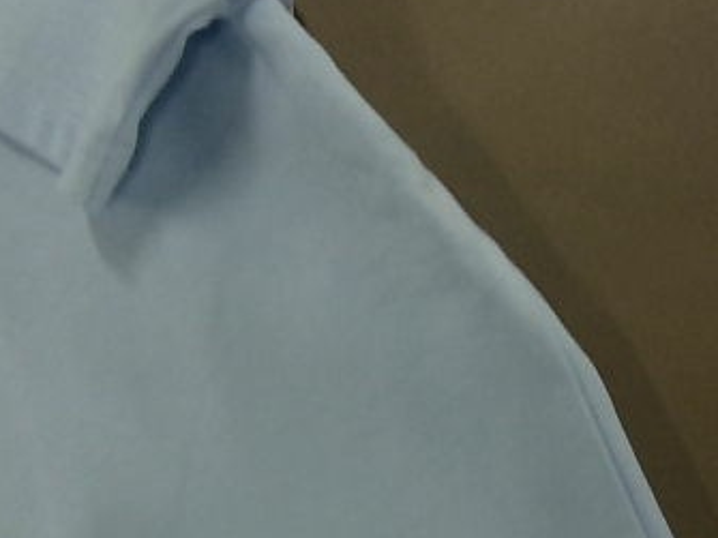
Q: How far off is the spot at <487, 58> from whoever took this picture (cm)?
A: 24.5 centimeters.
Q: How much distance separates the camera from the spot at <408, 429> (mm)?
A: 237 millimeters.
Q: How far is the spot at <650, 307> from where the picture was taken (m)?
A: 0.222 meters.
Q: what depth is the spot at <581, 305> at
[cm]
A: 22.8 centimeters.
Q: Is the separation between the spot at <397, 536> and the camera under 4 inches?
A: No.
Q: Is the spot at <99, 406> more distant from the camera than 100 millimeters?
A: Yes.
